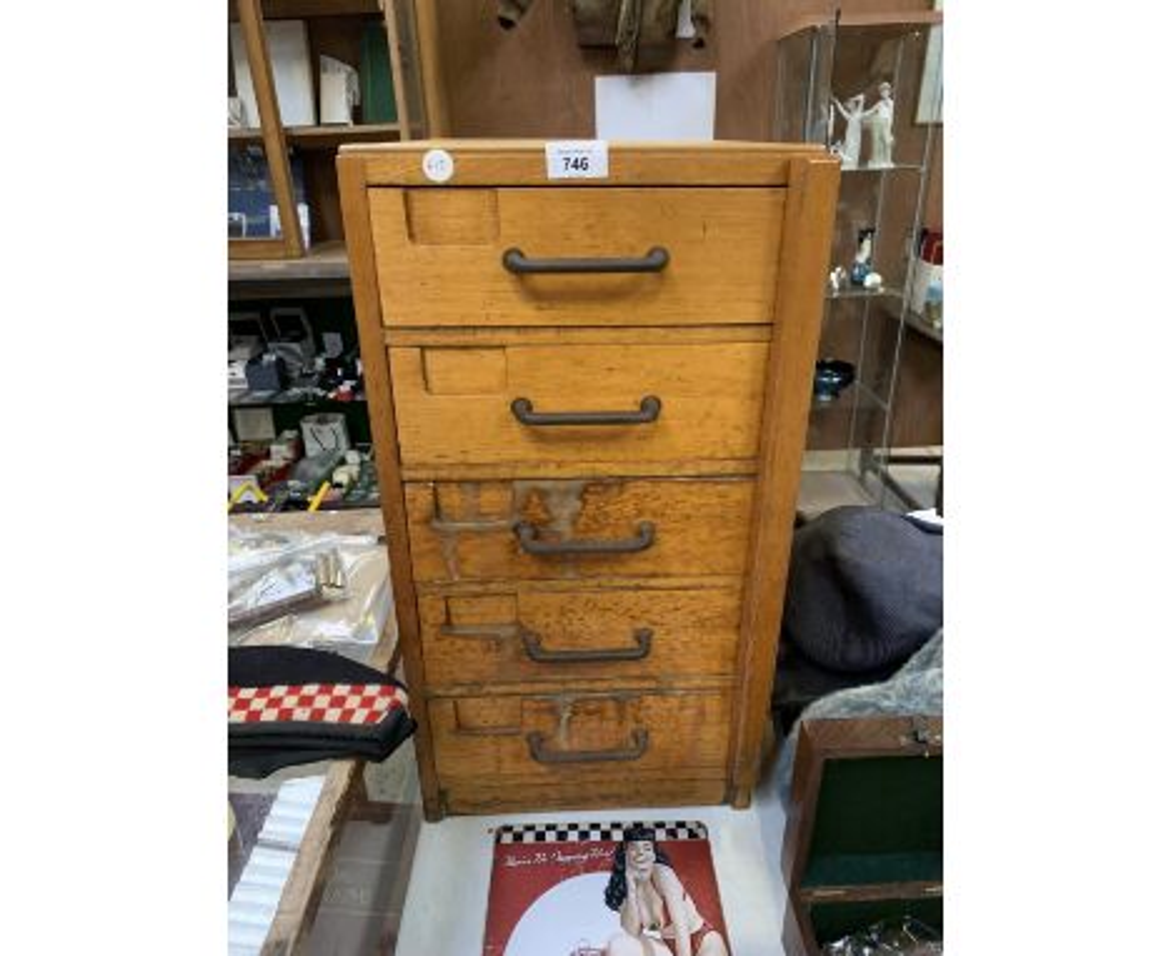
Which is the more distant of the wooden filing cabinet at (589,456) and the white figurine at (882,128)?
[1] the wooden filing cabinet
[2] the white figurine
[2] the white figurine
